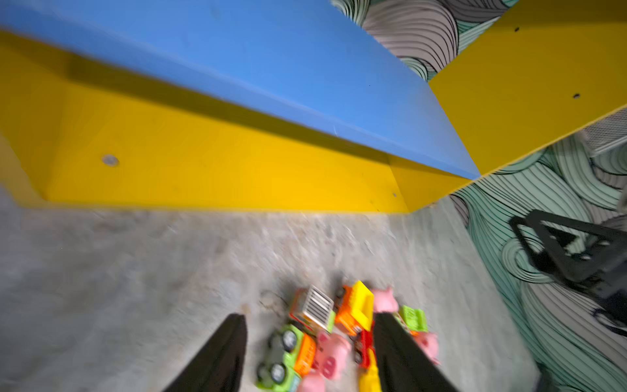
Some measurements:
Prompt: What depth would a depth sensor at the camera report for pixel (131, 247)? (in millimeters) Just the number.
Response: 171

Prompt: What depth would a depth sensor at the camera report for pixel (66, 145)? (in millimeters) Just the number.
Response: 164

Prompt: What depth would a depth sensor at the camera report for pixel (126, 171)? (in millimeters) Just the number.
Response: 180

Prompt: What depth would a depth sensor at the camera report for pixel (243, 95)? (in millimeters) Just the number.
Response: 115

